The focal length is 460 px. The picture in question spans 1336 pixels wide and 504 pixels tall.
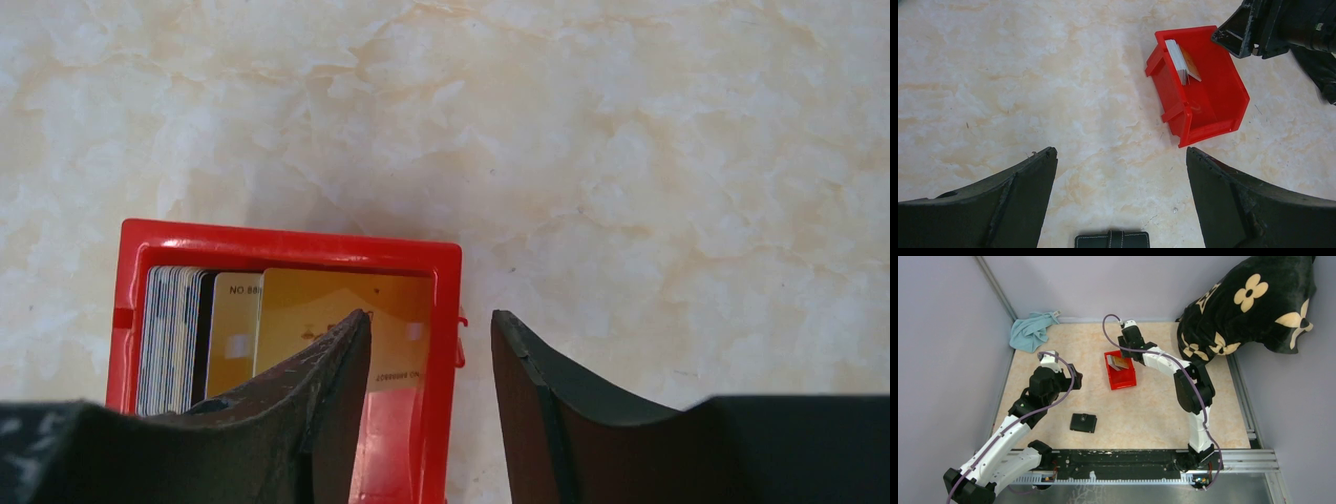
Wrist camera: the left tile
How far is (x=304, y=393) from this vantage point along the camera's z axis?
8.0cm

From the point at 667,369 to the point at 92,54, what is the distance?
34.2 cm

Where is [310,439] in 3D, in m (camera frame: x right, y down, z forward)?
(-0.024, 0.032, 0.079)

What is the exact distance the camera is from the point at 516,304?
234 millimetres

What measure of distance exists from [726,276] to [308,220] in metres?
0.219

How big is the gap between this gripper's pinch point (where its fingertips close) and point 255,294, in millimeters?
71

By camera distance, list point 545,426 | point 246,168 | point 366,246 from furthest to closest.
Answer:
point 246,168 → point 366,246 → point 545,426

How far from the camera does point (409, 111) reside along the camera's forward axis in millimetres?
235

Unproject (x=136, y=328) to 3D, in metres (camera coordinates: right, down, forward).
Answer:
(-0.106, 0.025, 0.154)

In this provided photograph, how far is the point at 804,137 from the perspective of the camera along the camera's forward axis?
9.29 inches

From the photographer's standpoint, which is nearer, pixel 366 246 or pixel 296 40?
pixel 366 246

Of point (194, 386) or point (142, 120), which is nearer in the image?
point (194, 386)

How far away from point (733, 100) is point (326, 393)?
252mm

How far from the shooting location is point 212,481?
0.051m

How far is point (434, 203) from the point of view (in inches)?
9.23

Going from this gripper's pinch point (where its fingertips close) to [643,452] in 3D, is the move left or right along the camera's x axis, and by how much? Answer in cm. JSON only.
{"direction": "right", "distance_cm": 2.5}

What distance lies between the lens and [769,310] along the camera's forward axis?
0.769 ft

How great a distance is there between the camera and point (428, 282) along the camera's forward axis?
165 mm

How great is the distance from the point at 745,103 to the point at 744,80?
12mm

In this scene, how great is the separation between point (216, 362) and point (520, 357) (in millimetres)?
117

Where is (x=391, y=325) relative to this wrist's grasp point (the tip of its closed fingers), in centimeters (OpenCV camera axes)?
(-1.6, 0.6, 2.0)

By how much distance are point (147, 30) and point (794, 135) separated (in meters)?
0.344

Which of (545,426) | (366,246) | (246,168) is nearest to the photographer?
(545,426)

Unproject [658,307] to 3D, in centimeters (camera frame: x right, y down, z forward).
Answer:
(11.0, 2.7, 23.4)

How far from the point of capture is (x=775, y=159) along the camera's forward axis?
0.236 meters

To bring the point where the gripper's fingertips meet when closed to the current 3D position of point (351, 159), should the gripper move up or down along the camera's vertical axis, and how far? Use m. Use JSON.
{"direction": "up", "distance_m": 0.070}

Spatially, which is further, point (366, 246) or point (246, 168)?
point (246, 168)
